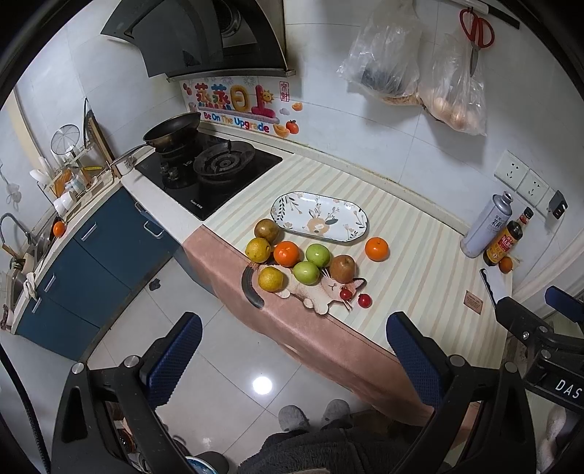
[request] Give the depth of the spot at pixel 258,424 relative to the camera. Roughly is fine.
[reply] approx. 917 mm
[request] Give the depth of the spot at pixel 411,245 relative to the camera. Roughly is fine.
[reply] approx. 597 mm
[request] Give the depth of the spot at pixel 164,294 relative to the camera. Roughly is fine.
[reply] approx. 1365 mm
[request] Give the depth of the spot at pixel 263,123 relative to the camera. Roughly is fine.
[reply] approx. 852 mm
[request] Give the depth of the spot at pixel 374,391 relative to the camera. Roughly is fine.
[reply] approx. 425 mm
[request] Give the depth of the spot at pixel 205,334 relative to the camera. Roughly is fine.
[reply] approx. 1216 mm
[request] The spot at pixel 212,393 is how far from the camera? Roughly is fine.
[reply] approx. 1011 mm
